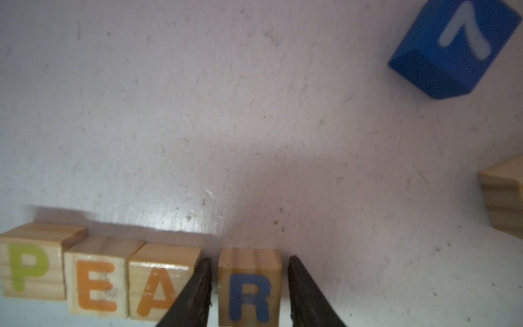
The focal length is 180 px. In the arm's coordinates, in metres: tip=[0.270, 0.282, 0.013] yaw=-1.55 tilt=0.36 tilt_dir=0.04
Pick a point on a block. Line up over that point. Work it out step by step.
Block: at (161, 280)
Going straight down, the gripper lands at: (254, 267)
Gap right in the image ≈ -0.043 m
Gap up in the image ≈ 0.002 m
Image right, in the arm's axes = (cos(yaw), sin(yaw)) = (cos(-1.55), sin(-1.55)) = (0.021, -1.000)
Image up, in the arm's axes = (-sin(yaw), cos(yaw)) = (1.000, 0.021)
Move = gap right × image right + gap up × image up = -0.043 × (0.021, -1.000) + 0.002 × (1.000, 0.021) = (0.001, 0.043) m
Target = tip + move = (0.270, 0.282) + (0.001, 0.043) = (0.271, 0.325) m
Length of the move = √(0.001² + 0.043²) = 0.043 m
Lined up before moving (within 0.02 m)? 0.043 ≥ 0.02, so no
